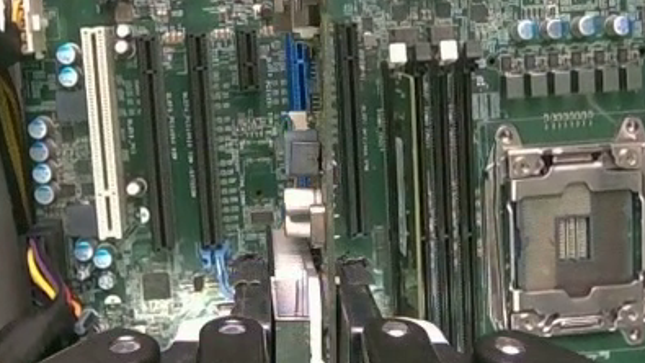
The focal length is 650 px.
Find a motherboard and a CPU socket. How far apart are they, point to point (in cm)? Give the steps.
Motherboard: pixel (490, 92), depth ~ 27.3 cm
CPU socket: pixel (578, 268), depth ~ 27.8 cm
Difference across the image ~ 8.7 cm
Depth difference = 27.8 - 27.3 = 0.5 cm
Straight-line distance = sqrt(difference across the image**2 + depth difference**2) = sqrt(8.7**2 + 0.5**2) = 8.7 cm
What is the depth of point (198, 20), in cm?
26.7
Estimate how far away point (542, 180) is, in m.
0.27
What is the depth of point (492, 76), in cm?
27.3
